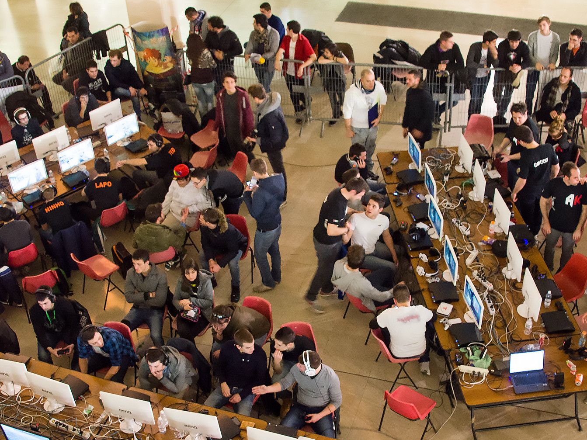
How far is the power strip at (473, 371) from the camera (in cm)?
647.3
